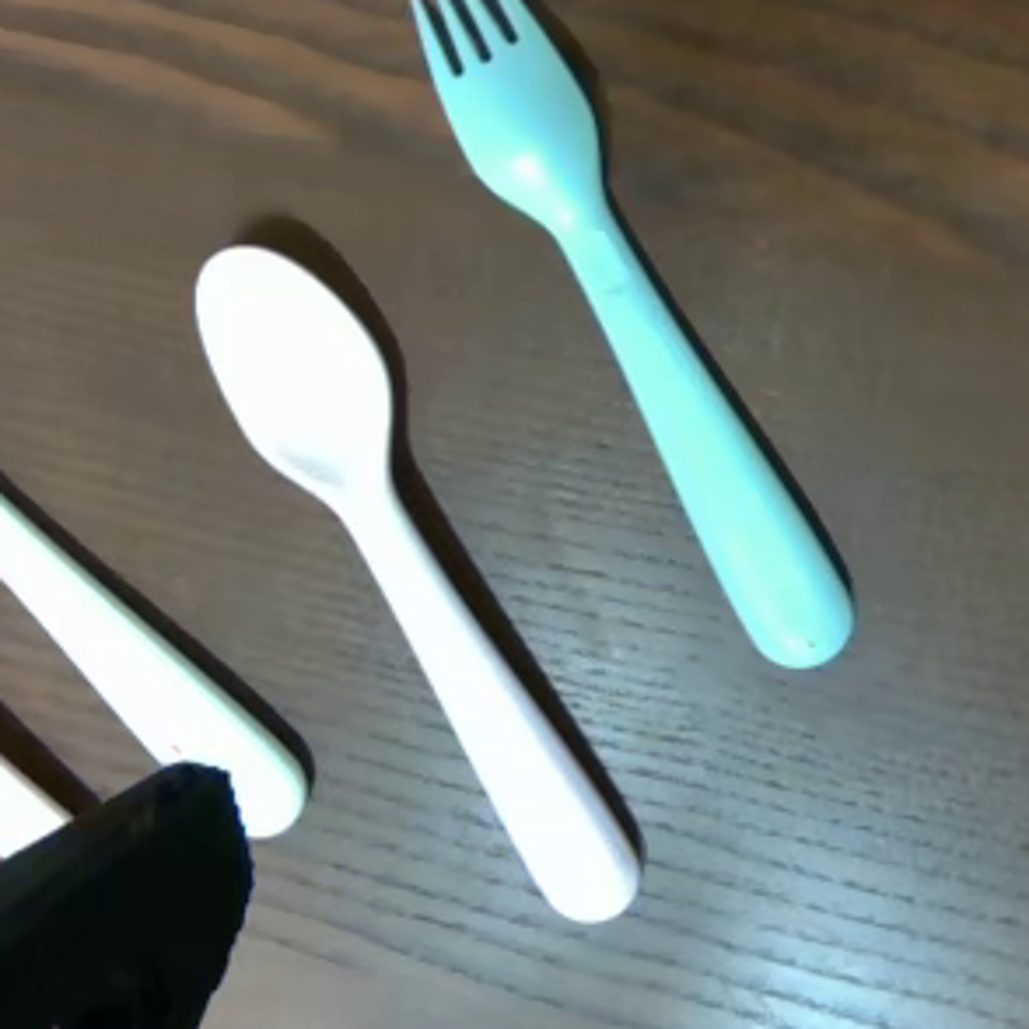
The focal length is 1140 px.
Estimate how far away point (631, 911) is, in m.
0.249
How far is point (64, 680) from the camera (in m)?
0.251
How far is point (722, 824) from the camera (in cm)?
24.6
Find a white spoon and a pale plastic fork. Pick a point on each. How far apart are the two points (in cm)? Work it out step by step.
White spoon: at (292, 348), depth ≈ 23.1 cm
Pale plastic fork: at (523, 124), depth ≈ 22.2 cm
Difference in the image plane ≈ 6.5 cm
Depth difference = 23.1 - 22.2 = 0.9 cm
Total distance = √(difference in the image plane² + depth difference²) = √(6.5² + 0.9²) = 6.6 cm
